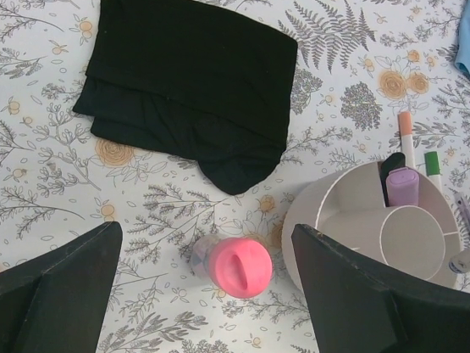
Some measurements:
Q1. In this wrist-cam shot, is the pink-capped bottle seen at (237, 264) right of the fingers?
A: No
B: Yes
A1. B

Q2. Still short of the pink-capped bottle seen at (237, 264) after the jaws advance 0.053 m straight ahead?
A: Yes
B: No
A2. B

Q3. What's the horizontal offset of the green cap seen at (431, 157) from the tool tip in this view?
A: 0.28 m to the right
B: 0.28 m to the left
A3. A

